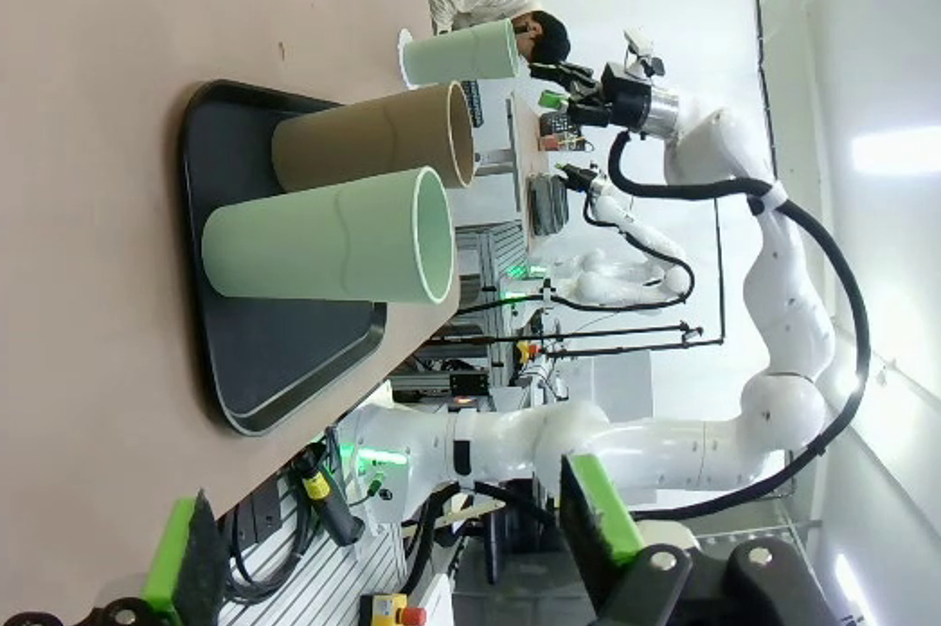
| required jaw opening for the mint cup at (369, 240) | 71mm |
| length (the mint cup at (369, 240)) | 173mm |
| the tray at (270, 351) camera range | 508mm |
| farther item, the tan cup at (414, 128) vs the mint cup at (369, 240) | the tan cup |
